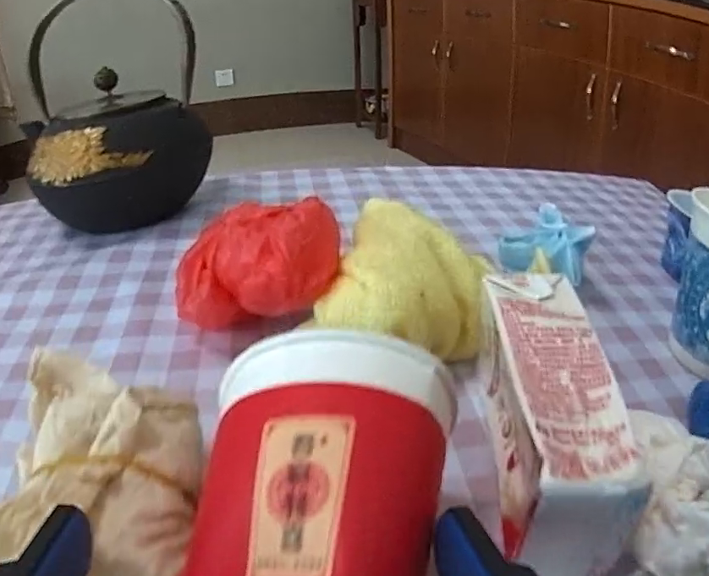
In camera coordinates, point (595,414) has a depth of 5.2 in.
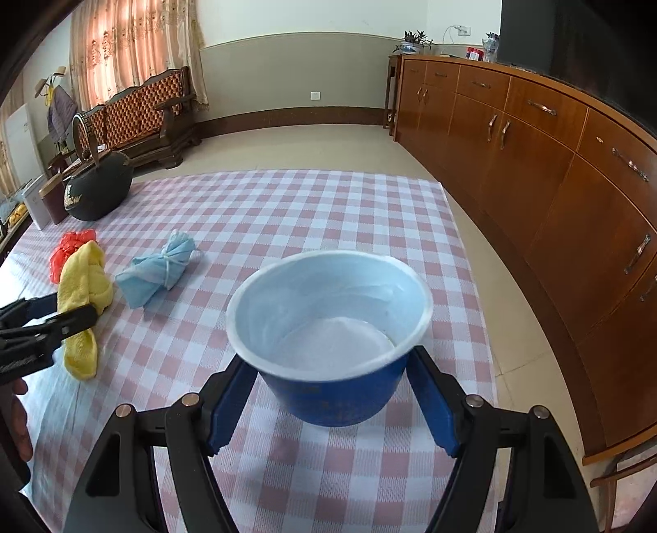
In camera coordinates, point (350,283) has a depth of 5.1 in.
